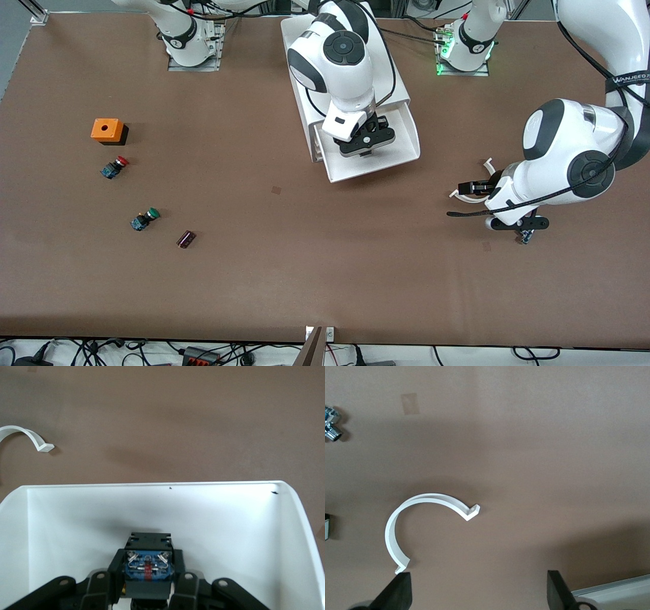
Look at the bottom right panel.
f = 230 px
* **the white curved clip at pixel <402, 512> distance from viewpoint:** 15.8 inches
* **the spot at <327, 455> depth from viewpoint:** 14.5 inches
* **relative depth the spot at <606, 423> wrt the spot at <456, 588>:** -4.3 inches
